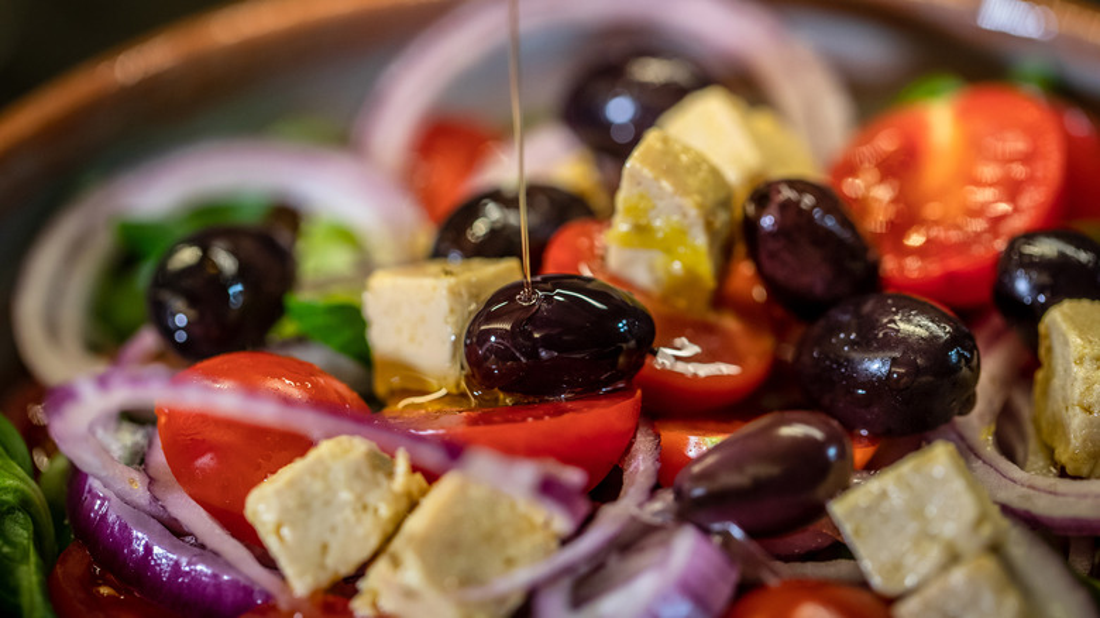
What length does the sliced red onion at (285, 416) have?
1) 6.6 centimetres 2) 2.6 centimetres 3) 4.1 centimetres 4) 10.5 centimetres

1

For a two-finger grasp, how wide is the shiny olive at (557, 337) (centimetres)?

1.5 centimetres

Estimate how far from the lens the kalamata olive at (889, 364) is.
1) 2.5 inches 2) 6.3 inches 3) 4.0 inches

2

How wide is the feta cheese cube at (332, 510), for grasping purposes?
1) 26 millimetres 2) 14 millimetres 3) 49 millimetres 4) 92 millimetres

2

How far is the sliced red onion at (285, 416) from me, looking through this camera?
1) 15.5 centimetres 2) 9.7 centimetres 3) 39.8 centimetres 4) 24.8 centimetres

1

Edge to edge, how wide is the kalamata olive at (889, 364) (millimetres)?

18 millimetres

